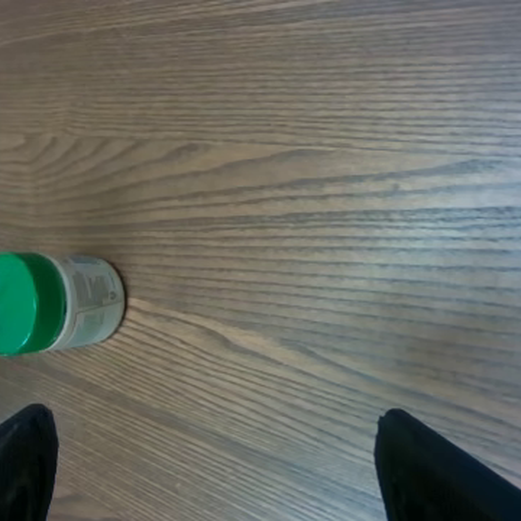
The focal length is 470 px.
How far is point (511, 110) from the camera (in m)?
0.241
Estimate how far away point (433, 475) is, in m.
0.070
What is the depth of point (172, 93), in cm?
34.6
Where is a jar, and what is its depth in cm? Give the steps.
Location: (45, 298)
Endpoints: (47, 256), (47, 349)
Size in the image = 349 − 256 = 93 px
True size ≈ 5.9 cm
Depth = focal length × true size ÷ size in the image = 470 × 5.9 ÷ 93 = 29.8 cm
